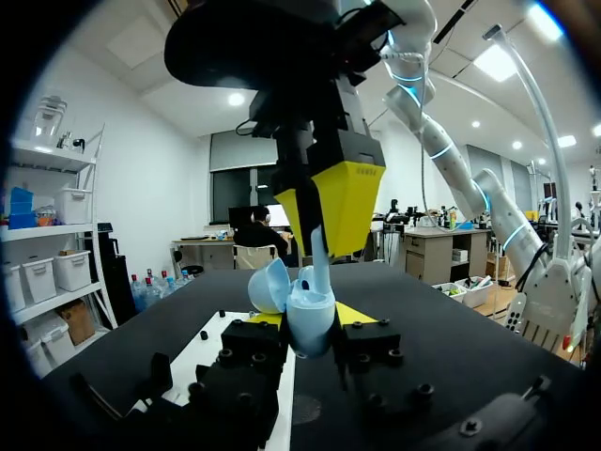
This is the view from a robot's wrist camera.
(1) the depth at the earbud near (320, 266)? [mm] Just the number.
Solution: 90
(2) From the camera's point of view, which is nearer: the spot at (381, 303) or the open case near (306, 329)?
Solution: open case near (306, 329)
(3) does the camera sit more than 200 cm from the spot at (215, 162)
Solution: yes
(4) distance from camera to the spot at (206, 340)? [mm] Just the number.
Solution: 233
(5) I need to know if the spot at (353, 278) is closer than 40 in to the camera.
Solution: yes
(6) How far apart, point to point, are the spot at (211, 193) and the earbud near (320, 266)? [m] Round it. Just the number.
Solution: 3.35
